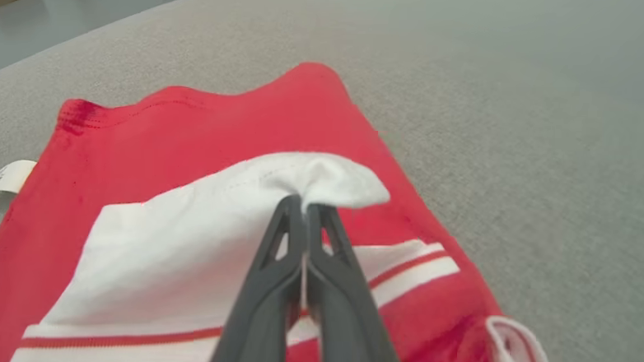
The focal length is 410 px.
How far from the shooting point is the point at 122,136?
0.806 feet

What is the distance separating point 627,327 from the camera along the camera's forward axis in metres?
0.14

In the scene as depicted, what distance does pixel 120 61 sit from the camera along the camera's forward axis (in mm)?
353

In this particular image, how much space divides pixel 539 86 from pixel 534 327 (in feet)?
0.58

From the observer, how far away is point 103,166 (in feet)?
0.75

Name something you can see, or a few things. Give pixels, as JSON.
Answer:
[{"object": "white panel", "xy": [332, 183]}]

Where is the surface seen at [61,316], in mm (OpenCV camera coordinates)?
(-94, 49, 141)

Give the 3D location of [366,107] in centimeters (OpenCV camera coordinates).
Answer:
(2.8, -4.6, 25.5)

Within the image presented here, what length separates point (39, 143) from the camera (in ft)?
0.89

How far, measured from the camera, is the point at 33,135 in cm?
28.1

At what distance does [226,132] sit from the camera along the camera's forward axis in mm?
231

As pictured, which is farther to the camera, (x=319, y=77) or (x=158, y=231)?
(x=319, y=77)

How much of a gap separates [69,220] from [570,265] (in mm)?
230

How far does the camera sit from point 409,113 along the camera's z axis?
0.25m

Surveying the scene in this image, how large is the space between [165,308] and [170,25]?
0.35 m

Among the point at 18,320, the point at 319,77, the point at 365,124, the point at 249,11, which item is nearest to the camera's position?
the point at 18,320

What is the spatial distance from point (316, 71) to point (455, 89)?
0.301 ft

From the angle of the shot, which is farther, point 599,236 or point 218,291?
point 599,236
